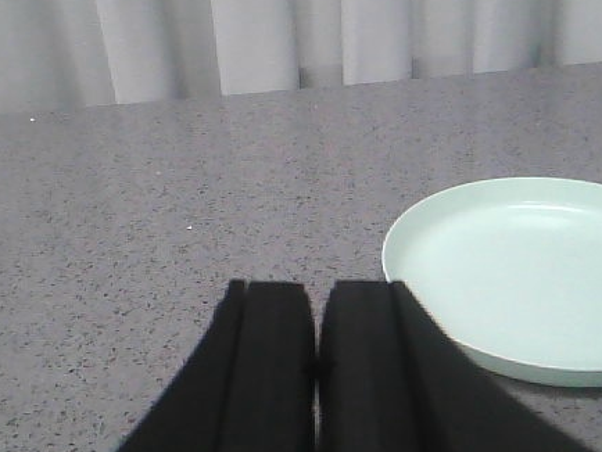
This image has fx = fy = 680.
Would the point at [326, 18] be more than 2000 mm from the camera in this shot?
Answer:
No.
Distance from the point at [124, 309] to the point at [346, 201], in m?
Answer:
0.174 m or so.
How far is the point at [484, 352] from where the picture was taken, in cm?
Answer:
Roughly 31.7 cm.
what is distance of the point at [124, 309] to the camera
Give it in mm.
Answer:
It's 411 mm away.
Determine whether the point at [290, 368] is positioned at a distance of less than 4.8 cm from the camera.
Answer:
No.
